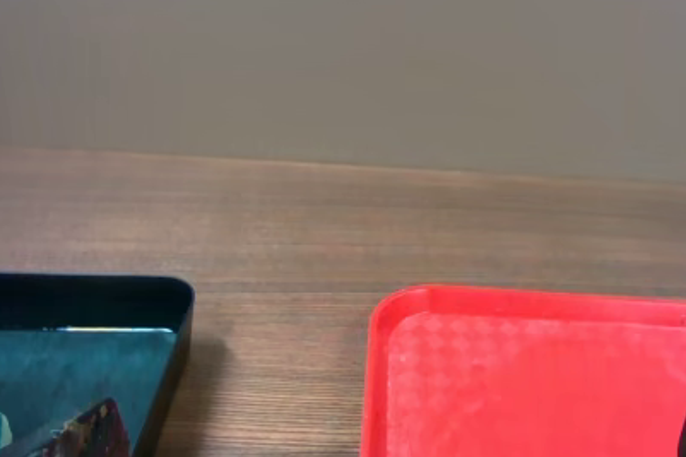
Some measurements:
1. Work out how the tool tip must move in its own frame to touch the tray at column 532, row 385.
right by 78 millimetres, then down by 163 millimetres, then forward by 194 millimetres
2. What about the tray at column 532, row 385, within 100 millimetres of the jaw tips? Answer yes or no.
no
